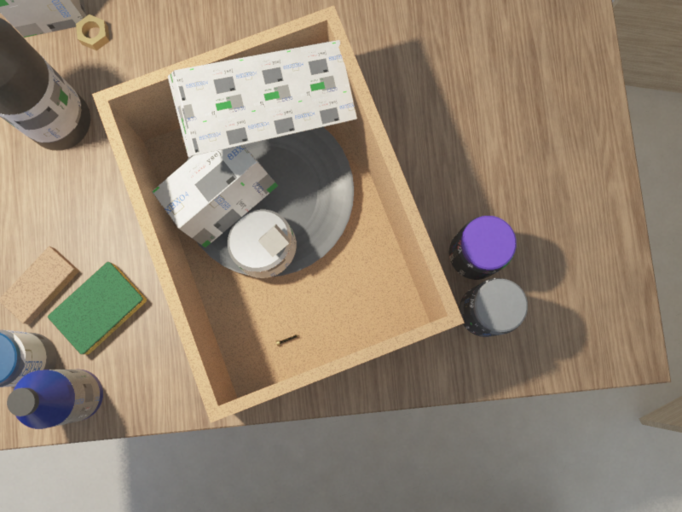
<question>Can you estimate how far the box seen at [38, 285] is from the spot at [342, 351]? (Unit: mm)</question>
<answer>The segment joining the spot at [342, 351] and the box seen at [38, 285] has a length of 406 mm.</answer>
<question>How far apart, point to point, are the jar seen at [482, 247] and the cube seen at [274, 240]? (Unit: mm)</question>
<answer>In the real scene, the jar seen at [482, 247] and the cube seen at [274, 240] are separated by 255 mm, point to point.</answer>
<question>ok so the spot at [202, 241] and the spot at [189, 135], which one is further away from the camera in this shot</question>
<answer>When the spot at [202, 241] and the spot at [189, 135] are compared by camera distance, the farther is the spot at [202, 241].</answer>
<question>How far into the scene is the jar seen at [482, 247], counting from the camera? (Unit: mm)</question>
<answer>The depth of the jar seen at [482, 247] is 941 mm.</answer>
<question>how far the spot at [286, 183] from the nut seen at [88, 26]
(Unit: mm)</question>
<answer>Straight-line distance, the spot at [286, 183] to the nut seen at [88, 26]: 355 mm.</answer>
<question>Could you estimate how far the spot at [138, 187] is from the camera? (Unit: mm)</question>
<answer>Measured from the camera, the spot at [138, 187] is 879 mm away.</answer>
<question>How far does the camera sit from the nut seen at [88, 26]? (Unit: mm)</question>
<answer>Along the camera's viewing axis, the nut seen at [88, 26] is 1073 mm out.</answer>
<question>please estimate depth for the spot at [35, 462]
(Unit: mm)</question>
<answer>In this image, the depth of the spot at [35, 462] is roughly 1667 mm.</answer>
